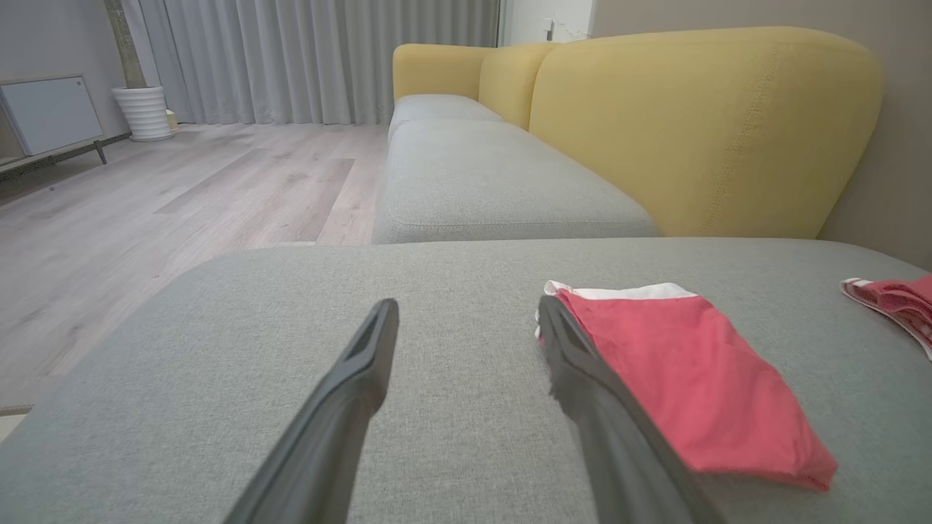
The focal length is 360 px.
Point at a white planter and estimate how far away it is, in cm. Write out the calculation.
Location: (140, 102)
Edges: (125, 116), (166, 107)
Size in the image = √((166 − 125)² + (116 − 107)²) = 42 px
Actual size ≈ 28.8 cm
Depth = focal length × actual size ÷ size in the image = 360 × 28.8 ÷ 42 = 246.9 cm
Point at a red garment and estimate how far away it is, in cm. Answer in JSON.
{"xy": [716, 399], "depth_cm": 20.4}
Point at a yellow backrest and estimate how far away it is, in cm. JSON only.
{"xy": [719, 118], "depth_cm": 61.0}
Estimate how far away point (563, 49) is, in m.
1.314
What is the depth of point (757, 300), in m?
0.363
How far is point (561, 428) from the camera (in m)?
0.234
